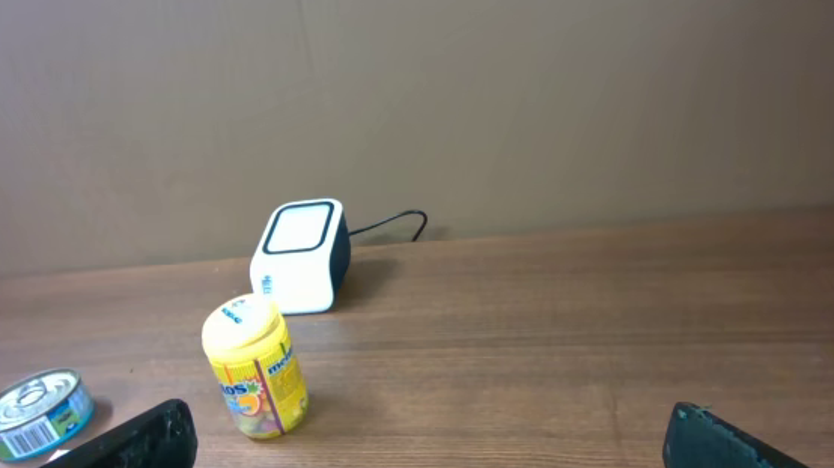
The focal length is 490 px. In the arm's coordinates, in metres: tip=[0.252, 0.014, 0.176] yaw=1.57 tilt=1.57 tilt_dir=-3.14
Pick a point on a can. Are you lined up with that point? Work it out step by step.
Can: at (38, 413)
Where the gripper would land if lowered vertically: below the picture
Error right in the picture ≈ -0.333 m
Error up in the picture ≈ 0.212 m
Picture right, in the arm's axes = (cos(yaw), sin(yaw)) = (cos(1.57), sin(1.57)) = (0.001, 1.000)
Picture up, in the arm's axes = (-sin(yaw), cos(yaw)) = (-1.000, 0.001)
Move = error right × picture right + error up × picture up = -0.333 × (0.001, 1.000) + 0.212 × (-1.000, 0.001) = (-0.212, -0.333) m
Target = tip + move = (0.252, 0.014) + (-0.212, -0.333) = (0.040, -0.319) m
Distance to move = √((-0.212)² + (-0.333)²) = 0.395 m
Lined up (within 0.02 m)? 0.395 ≥ 0.02, so no
